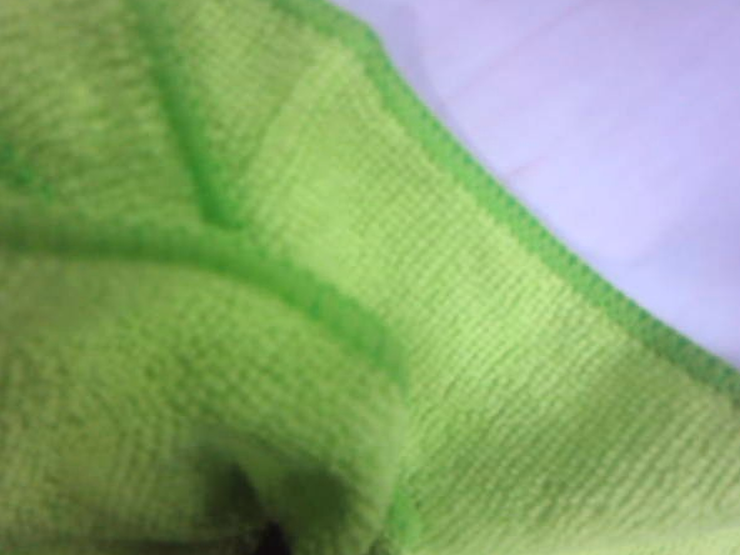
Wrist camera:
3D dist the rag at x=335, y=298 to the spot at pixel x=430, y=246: 0.8 inches.
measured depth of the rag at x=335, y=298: 3.8 inches.
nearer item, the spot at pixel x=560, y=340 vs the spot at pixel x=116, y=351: The spot at pixel x=116, y=351.
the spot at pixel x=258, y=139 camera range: 3.7 inches.
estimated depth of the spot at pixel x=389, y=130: 4.0 inches.
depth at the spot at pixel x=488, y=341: 4.1 inches.
